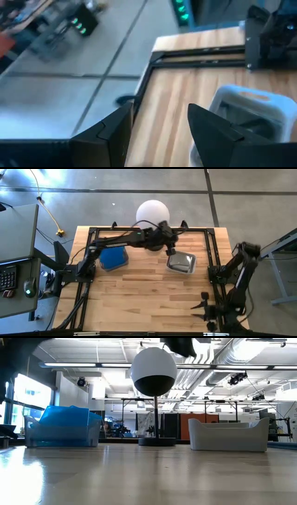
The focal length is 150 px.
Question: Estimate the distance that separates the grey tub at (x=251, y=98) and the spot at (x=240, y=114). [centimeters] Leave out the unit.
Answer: 4

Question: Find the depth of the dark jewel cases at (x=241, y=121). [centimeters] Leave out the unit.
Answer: 35

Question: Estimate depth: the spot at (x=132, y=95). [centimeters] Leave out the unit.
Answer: 53

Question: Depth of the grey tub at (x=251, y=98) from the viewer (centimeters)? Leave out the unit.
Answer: 34

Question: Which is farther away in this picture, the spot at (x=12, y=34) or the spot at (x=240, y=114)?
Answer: spot at (x=12, y=34)

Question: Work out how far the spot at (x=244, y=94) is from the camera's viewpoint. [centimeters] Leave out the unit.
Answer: 35

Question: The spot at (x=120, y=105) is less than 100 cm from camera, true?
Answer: Yes.

